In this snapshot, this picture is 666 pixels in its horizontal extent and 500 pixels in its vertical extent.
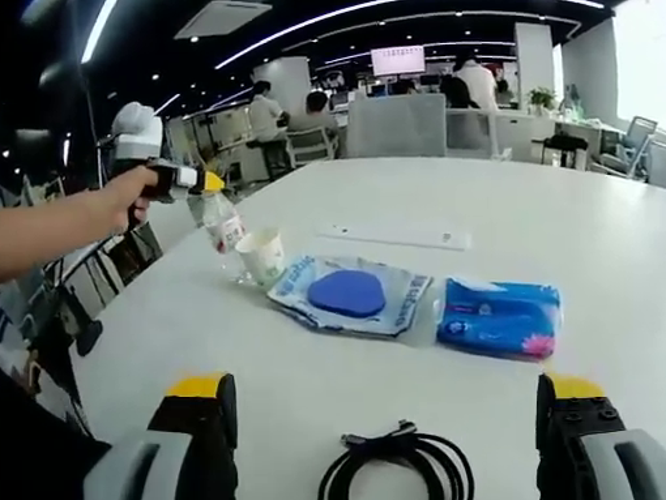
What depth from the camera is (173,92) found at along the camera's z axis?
4.565 m

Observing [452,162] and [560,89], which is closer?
[452,162]

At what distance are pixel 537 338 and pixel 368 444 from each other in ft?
0.648

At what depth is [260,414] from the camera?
0.816 feet

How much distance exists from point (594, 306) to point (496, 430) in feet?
0.742

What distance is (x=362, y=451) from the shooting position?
0.603ft

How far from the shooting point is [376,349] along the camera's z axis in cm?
29.2

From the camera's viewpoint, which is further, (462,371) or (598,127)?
(598,127)

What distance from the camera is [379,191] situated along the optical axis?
715 mm

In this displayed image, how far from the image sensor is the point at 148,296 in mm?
510

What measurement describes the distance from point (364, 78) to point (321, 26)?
6.737ft

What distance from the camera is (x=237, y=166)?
14.906 ft

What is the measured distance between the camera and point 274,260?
40.4 centimetres

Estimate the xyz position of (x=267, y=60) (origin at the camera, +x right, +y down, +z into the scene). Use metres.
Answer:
(-1.613, -4.023, 4.829)

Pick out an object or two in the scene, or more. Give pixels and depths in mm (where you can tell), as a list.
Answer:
- blue-padded clear pouch (350, 294)
- screen (398, 62): 2494 mm
- white tabletop (617, 238): 318 mm

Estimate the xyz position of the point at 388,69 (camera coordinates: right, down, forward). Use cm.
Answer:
(52.8, -202.2, 257.2)

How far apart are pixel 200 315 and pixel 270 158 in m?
3.618
